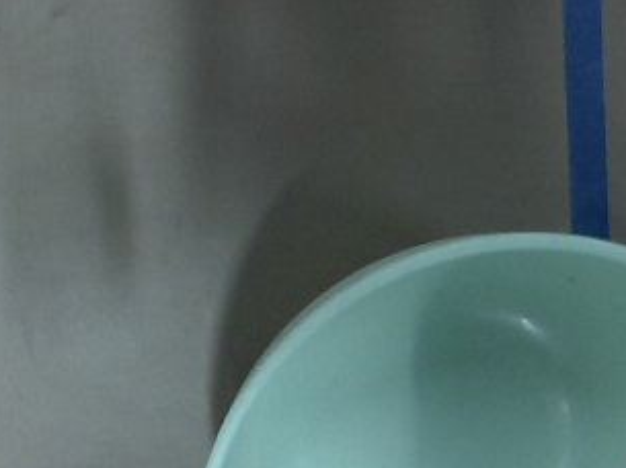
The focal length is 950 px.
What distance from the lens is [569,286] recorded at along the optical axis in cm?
22.3

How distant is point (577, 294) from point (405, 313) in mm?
42

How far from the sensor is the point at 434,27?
0.776 ft

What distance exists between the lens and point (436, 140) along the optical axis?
9.56 inches

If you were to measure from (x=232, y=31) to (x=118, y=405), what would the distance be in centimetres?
10.0

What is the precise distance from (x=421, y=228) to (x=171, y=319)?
6.8 cm

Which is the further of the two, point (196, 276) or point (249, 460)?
point (196, 276)

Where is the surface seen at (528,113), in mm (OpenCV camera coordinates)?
(55, -31, 244)

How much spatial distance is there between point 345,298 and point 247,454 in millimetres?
47

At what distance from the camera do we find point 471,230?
250 mm

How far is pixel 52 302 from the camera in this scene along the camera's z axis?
0.782 ft

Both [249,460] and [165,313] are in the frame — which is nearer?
[249,460]

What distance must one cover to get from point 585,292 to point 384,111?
0.06m

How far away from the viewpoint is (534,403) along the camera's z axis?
0.829ft

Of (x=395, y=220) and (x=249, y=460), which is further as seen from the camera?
(x=395, y=220)

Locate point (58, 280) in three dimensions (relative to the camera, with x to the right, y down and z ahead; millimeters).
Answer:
(-64, 12, 237)

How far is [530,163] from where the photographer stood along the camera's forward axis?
0.811 feet

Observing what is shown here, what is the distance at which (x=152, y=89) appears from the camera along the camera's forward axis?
231 mm

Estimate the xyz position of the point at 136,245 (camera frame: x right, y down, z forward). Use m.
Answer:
(-0.044, 0.003, 0.238)

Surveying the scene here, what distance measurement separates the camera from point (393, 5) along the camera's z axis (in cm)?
23.4

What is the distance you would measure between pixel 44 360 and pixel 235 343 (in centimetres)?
4.9
